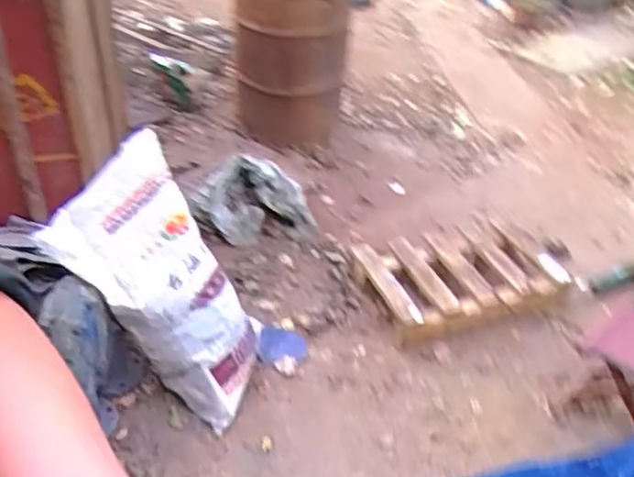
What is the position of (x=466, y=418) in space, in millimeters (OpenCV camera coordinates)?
(423, 508, 1890)

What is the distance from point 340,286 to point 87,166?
91.0 cm

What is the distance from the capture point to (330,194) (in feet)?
9.329

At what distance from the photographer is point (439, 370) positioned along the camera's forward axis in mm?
2020

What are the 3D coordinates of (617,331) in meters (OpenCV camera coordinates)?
(0.841, 0.261, 1.878)

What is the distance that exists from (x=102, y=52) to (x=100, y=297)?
784mm

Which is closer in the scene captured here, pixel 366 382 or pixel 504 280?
pixel 366 382

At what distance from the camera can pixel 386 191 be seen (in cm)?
276.4

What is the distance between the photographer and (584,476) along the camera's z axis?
148.2cm

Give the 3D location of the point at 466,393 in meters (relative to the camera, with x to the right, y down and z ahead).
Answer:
(0.441, 0.454, 1.969)

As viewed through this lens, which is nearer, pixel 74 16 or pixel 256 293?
pixel 74 16

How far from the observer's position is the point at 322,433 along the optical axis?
1.816 metres

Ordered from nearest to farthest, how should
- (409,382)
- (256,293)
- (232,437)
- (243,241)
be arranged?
(232,437) → (409,382) → (256,293) → (243,241)

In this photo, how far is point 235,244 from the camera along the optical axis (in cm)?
250.1

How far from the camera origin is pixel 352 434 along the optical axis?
1.852 m

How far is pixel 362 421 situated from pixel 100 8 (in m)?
1.431

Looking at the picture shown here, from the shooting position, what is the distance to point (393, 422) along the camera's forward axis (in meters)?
1.887

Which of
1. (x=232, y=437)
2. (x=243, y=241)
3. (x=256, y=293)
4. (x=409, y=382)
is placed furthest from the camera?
(x=243, y=241)

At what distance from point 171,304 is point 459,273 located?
3.382 feet

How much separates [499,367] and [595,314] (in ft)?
1.242

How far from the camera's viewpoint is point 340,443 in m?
1.781

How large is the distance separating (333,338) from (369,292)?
0.256 meters

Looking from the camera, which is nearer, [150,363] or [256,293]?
[150,363]
